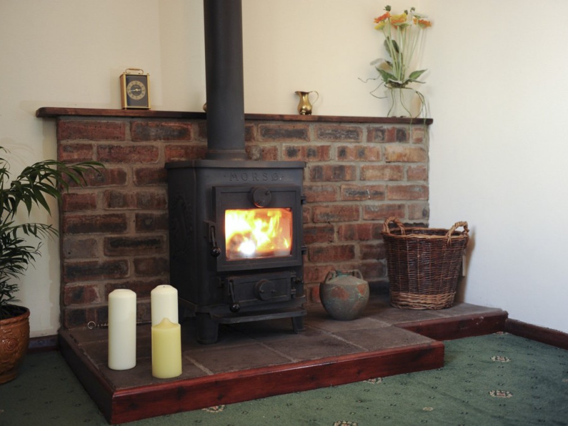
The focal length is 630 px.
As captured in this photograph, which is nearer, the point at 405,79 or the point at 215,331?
the point at 215,331

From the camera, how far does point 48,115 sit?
103 inches

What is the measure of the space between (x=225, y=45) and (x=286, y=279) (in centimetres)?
99

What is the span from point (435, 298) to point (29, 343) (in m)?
1.81

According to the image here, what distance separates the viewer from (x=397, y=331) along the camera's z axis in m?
2.53

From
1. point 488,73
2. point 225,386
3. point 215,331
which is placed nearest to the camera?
point 225,386

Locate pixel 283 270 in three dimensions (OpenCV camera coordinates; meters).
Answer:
(0.00, 0.23, 2.54)

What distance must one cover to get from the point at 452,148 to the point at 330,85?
70 cm

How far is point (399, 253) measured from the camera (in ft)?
9.66

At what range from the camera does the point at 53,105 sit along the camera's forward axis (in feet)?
8.76

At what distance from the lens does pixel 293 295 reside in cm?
252

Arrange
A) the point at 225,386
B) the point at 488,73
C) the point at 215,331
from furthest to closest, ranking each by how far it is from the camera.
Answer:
the point at 488,73, the point at 215,331, the point at 225,386

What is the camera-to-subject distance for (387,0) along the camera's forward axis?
11.0 ft

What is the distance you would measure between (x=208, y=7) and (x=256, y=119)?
58cm

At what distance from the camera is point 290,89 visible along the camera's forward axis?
3.16 m

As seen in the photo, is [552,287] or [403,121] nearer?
[552,287]

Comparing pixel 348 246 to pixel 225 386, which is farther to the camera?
pixel 348 246

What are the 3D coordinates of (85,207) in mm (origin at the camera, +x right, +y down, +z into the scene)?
(-835, -22, 2654)

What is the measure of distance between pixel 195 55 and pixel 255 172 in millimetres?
788

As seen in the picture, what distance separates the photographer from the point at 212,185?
7.89 feet

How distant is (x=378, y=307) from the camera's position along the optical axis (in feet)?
9.88

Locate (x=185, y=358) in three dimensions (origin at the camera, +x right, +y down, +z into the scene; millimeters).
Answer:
(-342, 507, 2198)

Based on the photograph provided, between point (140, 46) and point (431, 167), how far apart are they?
1.62 metres
